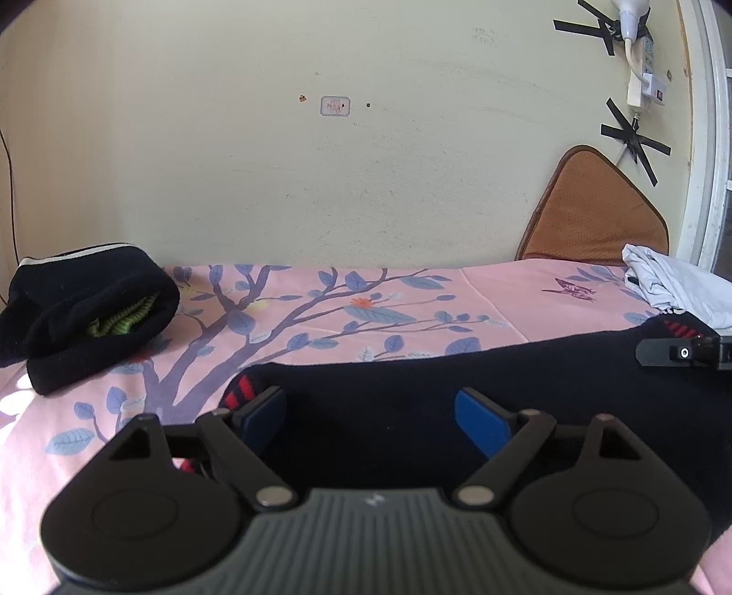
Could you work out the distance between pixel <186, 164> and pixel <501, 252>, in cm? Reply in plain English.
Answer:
The 3D distance between pixel <186, 164> and pixel <501, 252> comes to 44.2 centimeters.
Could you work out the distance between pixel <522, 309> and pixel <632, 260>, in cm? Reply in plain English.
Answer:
The 3D distance between pixel <522, 309> and pixel <632, 260> comes to 24.7 centimeters.
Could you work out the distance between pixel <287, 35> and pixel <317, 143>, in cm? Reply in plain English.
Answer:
The 3D distance between pixel <287, 35> and pixel <317, 143> comes to 15.2 centimeters.
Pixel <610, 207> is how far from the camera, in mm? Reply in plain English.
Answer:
The camera sees pixel <610, 207> at a depth of 440 millimeters.
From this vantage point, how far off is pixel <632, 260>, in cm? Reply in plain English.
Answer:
From where the picture was taken, pixel <632, 260> is about 39.7 centimeters away.
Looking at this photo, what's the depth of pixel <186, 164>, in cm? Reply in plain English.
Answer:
Looking through the camera, pixel <186, 164> is about 34.3 centimeters away.
